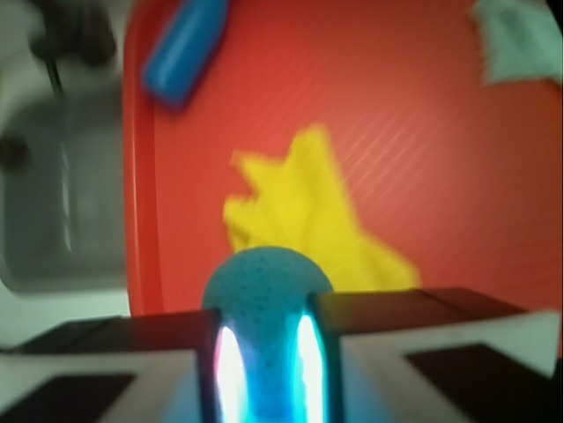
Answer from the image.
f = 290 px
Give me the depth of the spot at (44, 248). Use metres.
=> 0.246 metres, roughly.
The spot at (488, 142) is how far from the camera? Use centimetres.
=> It's roughly 17.6 centimetres from the lens.
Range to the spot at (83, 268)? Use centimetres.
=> The spot at (83, 268) sits about 23.7 centimetres away.
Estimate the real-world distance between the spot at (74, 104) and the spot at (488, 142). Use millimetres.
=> They're about 324 millimetres apart.
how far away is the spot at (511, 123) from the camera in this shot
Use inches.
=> It's 6.8 inches away.
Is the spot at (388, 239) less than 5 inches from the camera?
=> nope
